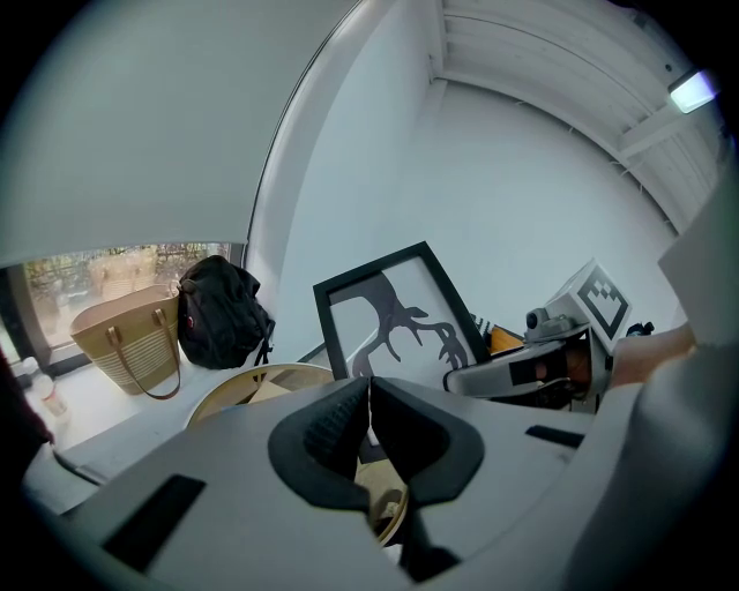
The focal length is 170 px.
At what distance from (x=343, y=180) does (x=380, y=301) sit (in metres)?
0.809

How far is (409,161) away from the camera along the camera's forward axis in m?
1.349

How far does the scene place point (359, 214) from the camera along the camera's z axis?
104.0 cm

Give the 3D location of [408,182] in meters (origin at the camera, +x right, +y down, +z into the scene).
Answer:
(0.353, -0.992, 1.401)

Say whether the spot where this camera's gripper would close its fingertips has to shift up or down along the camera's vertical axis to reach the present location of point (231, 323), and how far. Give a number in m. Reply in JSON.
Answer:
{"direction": "down", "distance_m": 0.032}

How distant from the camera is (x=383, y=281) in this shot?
192 millimetres

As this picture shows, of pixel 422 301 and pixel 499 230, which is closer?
pixel 422 301

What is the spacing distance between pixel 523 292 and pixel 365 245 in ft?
4.916

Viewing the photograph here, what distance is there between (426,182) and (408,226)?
435 mm

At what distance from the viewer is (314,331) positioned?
116.4 cm

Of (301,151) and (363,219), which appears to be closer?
(301,151)

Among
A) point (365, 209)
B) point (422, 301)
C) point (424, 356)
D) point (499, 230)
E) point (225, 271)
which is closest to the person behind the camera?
point (424, 356)

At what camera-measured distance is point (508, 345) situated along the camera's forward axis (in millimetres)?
1173

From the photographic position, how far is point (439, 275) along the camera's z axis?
19.3cm

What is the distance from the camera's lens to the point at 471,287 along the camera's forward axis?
144.4cm

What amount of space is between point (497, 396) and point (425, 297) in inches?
4.69

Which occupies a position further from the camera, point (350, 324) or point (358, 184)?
point (358, 184)

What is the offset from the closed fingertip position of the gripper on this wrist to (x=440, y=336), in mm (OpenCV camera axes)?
(66, -9, 60)

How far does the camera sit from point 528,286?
4.199 ft

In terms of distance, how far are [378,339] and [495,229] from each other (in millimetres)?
1675

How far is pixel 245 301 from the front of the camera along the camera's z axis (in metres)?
0.452

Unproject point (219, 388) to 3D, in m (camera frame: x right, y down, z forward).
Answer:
(-0.467, 0.300, 0.409)

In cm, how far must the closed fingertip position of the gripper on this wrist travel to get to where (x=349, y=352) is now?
5.8

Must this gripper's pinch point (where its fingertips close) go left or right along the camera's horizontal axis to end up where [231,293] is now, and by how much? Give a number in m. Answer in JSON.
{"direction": "left", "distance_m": 0.395}

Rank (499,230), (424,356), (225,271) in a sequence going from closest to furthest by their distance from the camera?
(424,356)
(225,271)
(499,230)

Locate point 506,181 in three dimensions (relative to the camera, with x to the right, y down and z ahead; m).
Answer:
(1.211, -0.984, 1.151)

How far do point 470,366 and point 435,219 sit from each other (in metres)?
1.535
